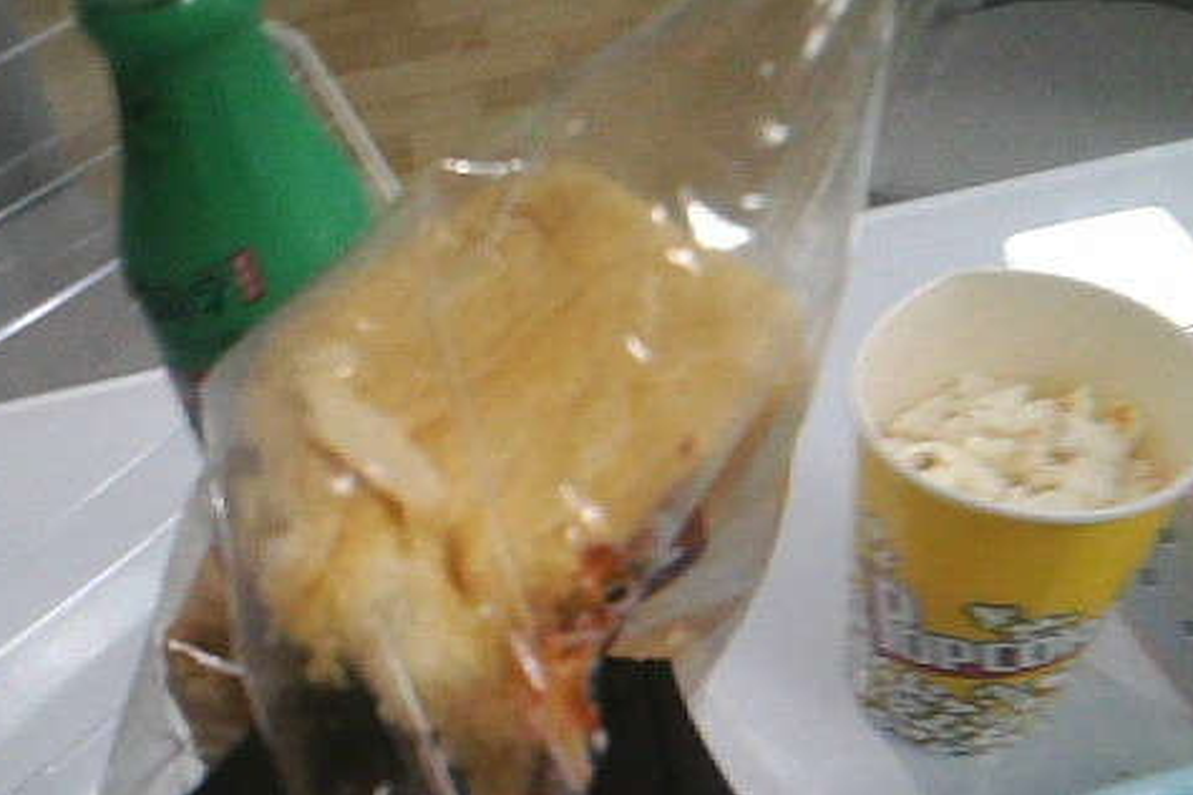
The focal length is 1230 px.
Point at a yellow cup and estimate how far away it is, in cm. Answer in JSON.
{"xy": [980, 594], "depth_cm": 42.9}
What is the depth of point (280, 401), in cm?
11.6
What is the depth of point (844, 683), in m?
0.555
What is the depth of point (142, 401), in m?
0.746
